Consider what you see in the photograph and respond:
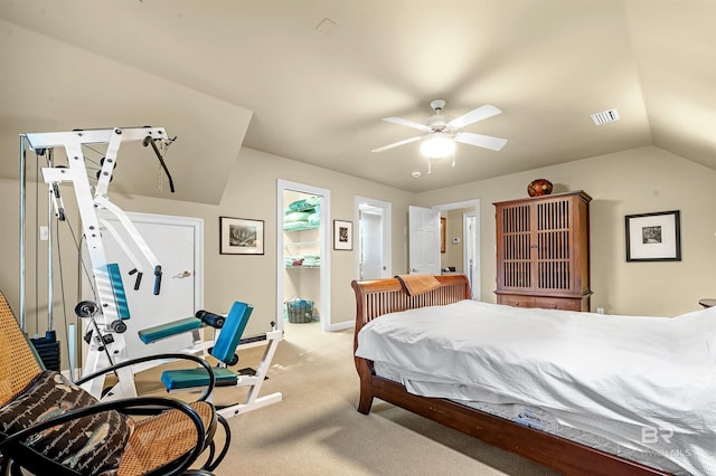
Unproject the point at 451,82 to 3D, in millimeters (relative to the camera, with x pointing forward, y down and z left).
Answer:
(2764, -1286, -770)

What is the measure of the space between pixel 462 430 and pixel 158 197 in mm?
3735

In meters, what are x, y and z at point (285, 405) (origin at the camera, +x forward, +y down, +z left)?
(2.68, 1.34, 0.58)

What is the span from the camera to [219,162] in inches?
149

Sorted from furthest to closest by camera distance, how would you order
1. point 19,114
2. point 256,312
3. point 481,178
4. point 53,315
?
point 481,178
point 256,312
point 53,315
point 19,114

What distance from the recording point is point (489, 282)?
5.85m

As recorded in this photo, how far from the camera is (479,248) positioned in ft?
19.8

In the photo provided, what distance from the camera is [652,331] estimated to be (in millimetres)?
2078

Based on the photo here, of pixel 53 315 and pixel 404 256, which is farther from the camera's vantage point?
pixel 404 256

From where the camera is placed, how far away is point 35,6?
77.9 inches

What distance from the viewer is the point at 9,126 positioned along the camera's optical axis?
2547 mm

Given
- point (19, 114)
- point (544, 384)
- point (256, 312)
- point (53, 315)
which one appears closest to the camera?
point (544, 384)

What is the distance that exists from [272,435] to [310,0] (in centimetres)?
270

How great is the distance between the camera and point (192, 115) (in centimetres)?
318

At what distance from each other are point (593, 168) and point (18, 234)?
261 inches

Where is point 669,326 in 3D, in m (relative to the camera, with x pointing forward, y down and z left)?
(2.15, 0.57, -2.00)

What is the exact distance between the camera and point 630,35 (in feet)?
7.02

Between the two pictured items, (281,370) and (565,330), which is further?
(281,370)

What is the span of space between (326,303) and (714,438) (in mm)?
4558

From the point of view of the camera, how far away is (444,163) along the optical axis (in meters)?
5.14

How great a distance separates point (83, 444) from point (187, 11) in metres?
2.24

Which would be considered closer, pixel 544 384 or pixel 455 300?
pixel 544 384

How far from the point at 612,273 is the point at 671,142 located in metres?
1.77
